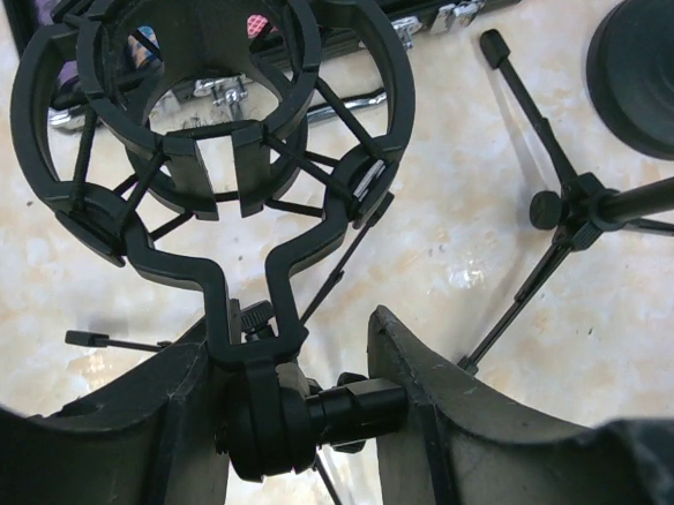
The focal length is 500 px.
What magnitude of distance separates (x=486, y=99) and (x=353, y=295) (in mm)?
146

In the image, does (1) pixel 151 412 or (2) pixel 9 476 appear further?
(1) pixel 151 412

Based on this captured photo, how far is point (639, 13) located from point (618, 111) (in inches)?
2.42

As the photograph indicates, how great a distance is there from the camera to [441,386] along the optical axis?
3.42 inches

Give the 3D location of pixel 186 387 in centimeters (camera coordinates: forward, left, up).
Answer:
(8.4, 2.6, -2.3)

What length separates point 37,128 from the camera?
0.108 metres

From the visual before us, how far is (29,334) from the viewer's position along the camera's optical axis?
279 millimetres

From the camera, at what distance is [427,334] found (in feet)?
0.988

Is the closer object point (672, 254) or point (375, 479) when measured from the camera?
point (375, 479)

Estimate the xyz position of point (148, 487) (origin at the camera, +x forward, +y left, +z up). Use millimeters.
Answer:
(59, 23, -29)

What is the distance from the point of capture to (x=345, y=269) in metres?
0.299

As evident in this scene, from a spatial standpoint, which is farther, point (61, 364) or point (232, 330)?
point (61, 364)

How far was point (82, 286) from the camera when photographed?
284 mm

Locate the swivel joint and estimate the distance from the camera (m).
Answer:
[296,413], 0.097 m

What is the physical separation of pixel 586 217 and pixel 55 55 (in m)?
0.254

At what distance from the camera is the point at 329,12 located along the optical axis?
0.430 feet

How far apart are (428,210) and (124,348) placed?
0.199 m

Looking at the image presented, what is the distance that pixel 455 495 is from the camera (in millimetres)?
61
